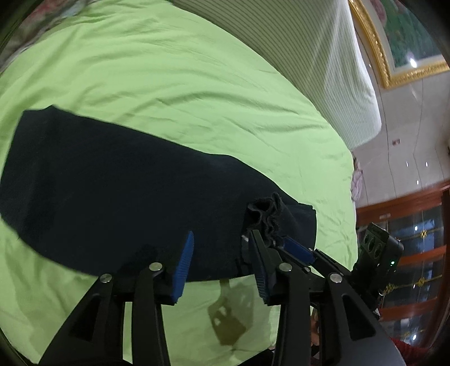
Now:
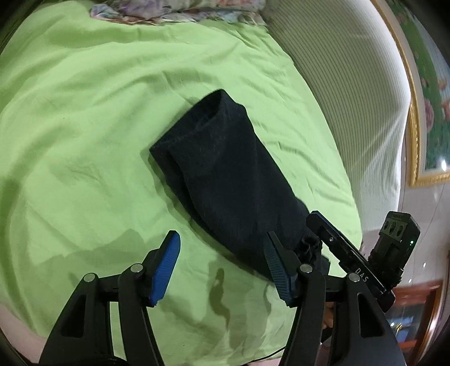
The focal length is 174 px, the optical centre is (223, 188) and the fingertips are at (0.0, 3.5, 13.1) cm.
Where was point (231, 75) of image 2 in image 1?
[69, 69]
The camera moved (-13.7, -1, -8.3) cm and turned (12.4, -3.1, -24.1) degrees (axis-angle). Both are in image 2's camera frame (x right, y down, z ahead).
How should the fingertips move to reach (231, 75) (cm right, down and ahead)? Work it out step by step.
Same point in image 1: (69, 69)
Lens distortion: too large to triangulate
Depth by eye ≈ 24.8 cm
Right of the camera ≈ 1.4 cm
Down from the camera ≈ -19.0 cm
Offset = (right, down, depth) - fingertips = (1.4, -19.0, 24.8) - (0.0, 3.5, 13.1) = (1.4, -22.5, 11.7) cm
If I closed now, would that point be between the fingertips? no
